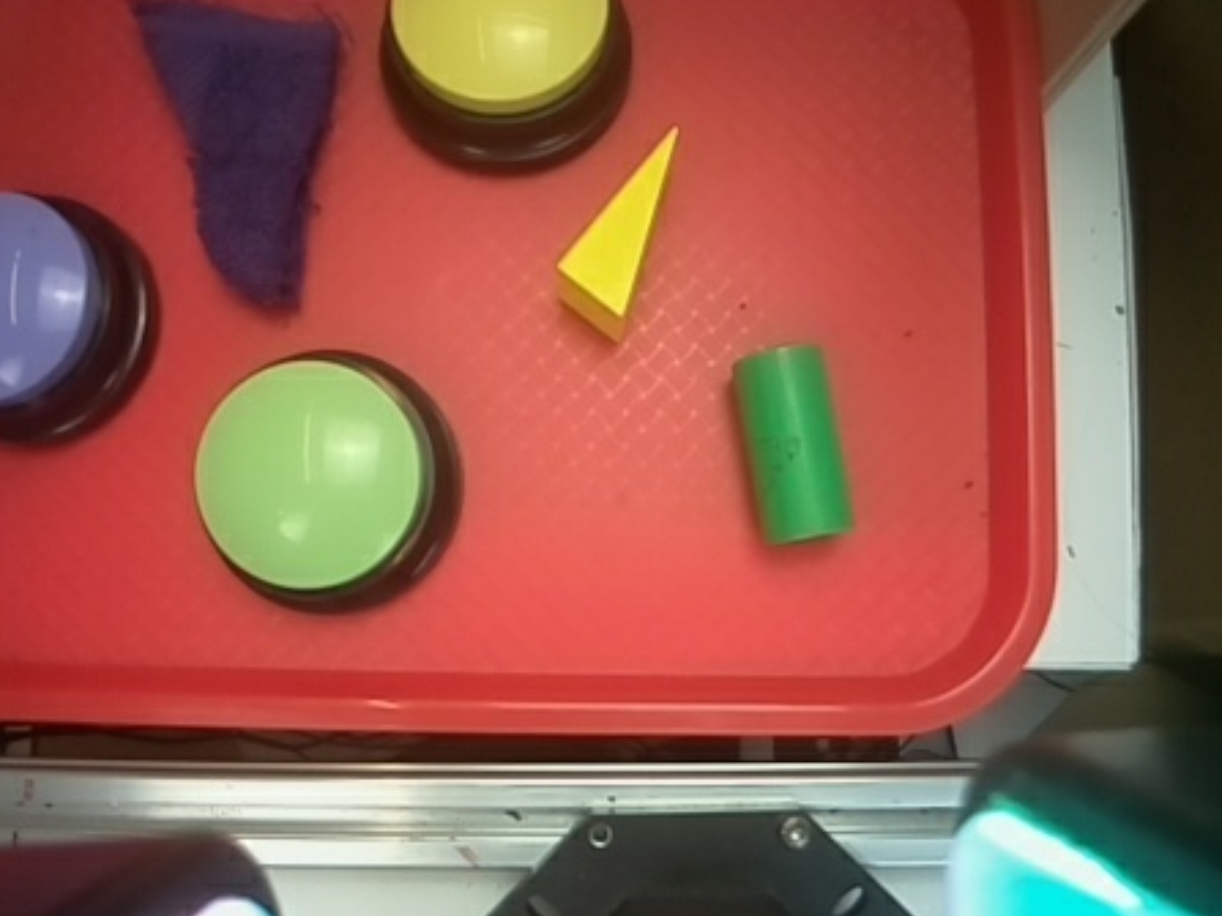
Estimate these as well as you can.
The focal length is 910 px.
To push the peg away from the green button located at (x=321, y=474), which side of the peg does my hand go on, left or right, from the camera's view?
Answer:
left
Interpolating halfway from the wedge toward the green button located at (x=321, y=474), is the new point to the right or left of where you started?
Answer:
left
If you pan a magnifier upward starting at the photo's bottom edge, which of the wedge or the peg does it pass over first?
Answer:
the peg
